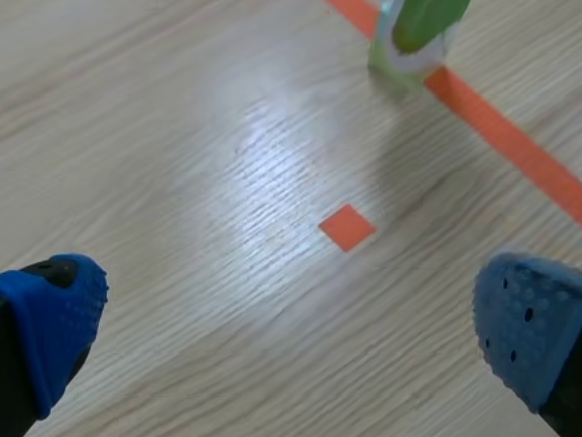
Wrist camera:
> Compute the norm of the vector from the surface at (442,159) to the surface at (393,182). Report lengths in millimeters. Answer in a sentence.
A straight line from the surface at (442,159) to the surface at (393,182) would be 30 millimeters long.
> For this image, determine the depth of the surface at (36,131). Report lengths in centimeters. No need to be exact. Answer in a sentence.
The surface at (36,131) is at a depth of 29 centimeters.
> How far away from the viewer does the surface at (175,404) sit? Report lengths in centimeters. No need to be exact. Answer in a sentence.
The surface at (175,404) is at a depth of 22 centimeters.
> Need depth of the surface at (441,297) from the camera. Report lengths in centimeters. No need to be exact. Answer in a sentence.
The z-distance from the camera to the surface at (441,297) is 24 centimeters.
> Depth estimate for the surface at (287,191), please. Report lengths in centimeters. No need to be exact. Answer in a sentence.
Relative to the camera, the surface at (287,191) sits at a depth of 27 centimeters.
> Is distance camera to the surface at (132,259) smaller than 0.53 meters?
yes
